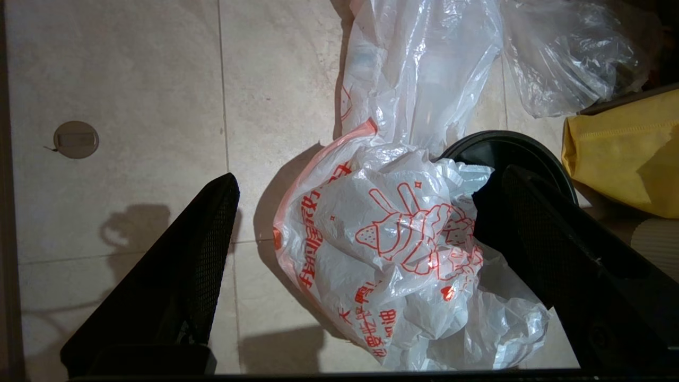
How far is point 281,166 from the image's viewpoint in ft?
2.05

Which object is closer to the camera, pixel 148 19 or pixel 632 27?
pixel 148 19

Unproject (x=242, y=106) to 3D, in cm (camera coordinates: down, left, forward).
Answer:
(-16.0, 17.2, 60.8)

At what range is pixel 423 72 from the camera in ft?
2.02

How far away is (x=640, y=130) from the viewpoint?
685 millimetres

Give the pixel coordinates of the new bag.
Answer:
(382,238)

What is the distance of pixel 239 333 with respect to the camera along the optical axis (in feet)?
1.94

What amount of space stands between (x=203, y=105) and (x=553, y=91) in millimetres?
744

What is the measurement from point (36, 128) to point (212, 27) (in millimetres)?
315

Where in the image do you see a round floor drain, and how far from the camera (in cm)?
(77, 139), 52.6 cm

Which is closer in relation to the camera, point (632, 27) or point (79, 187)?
point (79, 187)

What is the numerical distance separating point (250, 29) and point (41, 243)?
18.82 inches

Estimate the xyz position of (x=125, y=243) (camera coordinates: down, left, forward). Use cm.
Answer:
(7.3, 34.0, 54.3)

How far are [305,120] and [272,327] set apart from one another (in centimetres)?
37.9

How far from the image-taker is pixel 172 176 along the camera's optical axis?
1.865 ft

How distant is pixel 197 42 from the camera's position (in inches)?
23.12

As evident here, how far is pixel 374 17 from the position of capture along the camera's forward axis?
563 mm

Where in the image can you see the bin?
[509, 151]

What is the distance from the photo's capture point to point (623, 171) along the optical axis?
0.72m
